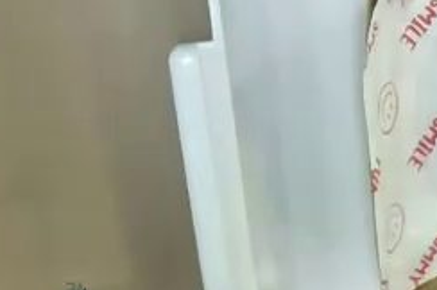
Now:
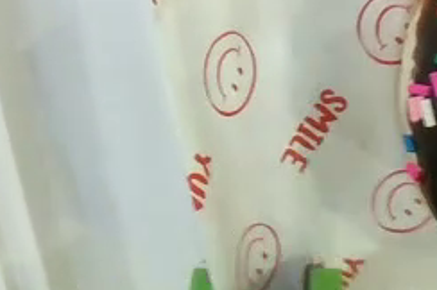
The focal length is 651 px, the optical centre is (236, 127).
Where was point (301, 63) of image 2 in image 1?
[423, 100]
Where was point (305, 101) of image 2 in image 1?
[424, 125]
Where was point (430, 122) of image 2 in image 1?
out of view
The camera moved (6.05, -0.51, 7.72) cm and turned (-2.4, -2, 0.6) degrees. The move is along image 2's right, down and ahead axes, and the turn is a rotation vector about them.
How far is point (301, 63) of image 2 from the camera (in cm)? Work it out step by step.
Same point in image 1: (423, 100)
Lens distortion: too large to triangulate
Depth ≈ 14.9 cm
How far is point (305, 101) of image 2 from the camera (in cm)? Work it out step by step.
Same point in image 1: (424, 125)
Lens distortion: too large to triangulate
Depth ≈ 15.1 cm
